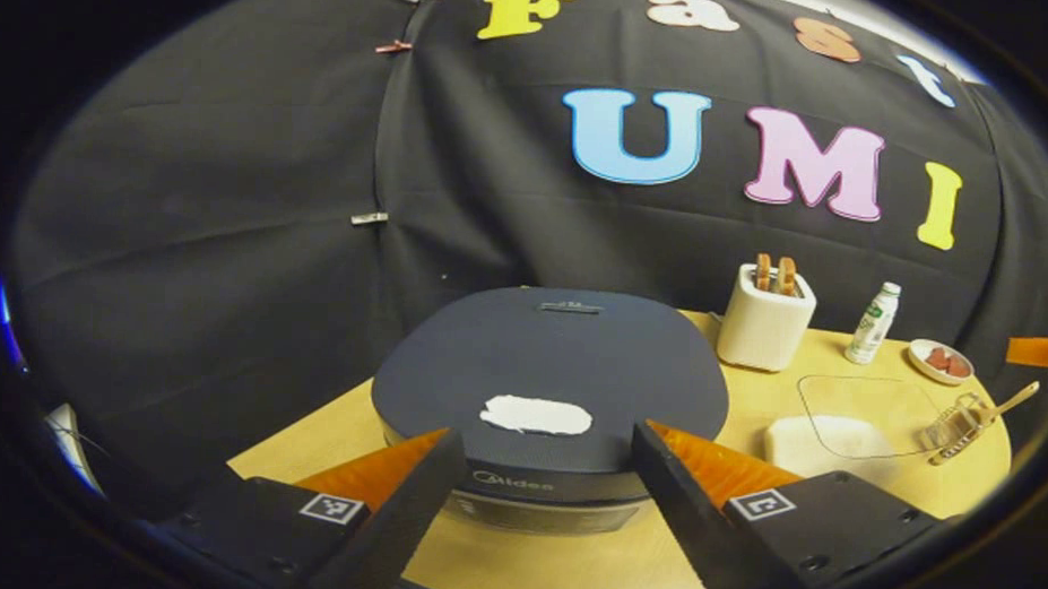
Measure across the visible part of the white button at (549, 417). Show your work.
Real size ≈ 6.6 cm
Edges: (483, 409), (590, 422)
Apparent size = √((590 - 483)² + (422 - 409)²) = 108 px
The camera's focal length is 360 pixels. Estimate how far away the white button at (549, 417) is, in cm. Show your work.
Depth = focal length · real size / apparent size = 360 · 6.6 / 108 = 22.0 cm
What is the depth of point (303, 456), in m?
0.327
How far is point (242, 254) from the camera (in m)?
0.619
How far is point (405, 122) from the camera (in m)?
0.831
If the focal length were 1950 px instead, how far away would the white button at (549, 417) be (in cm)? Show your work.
Depth = focal length · real size / apparent size = 1950 · 6.6 / 108 = 119.2 cm
